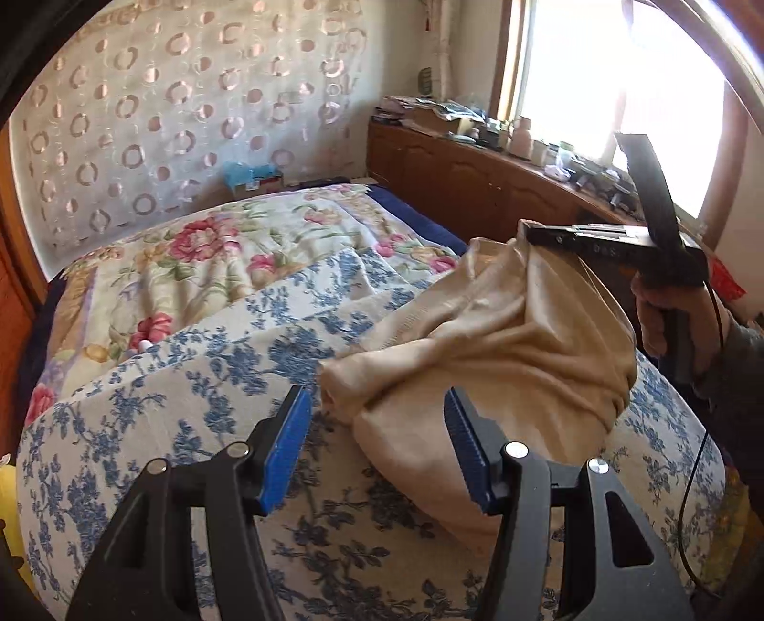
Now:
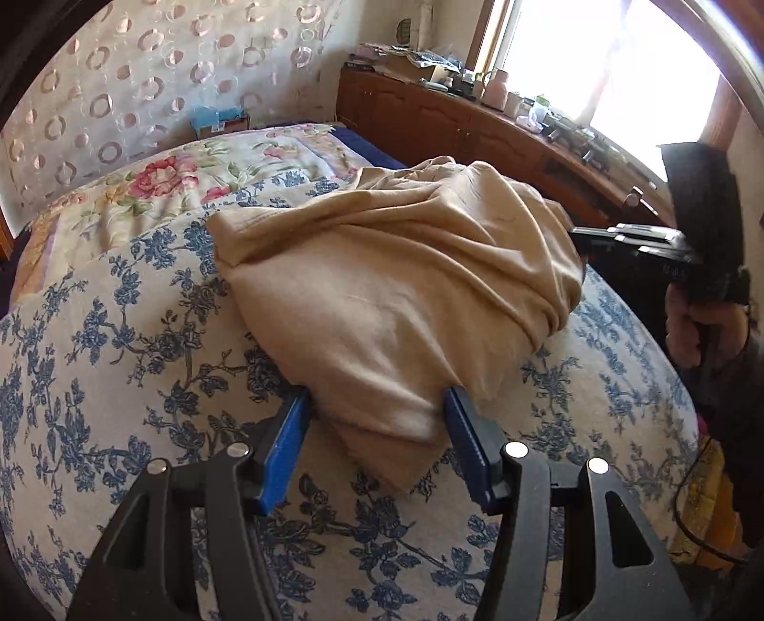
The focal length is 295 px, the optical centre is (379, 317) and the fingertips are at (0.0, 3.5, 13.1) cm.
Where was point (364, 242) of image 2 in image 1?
[471, 375]
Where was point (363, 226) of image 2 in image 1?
[468, 359]
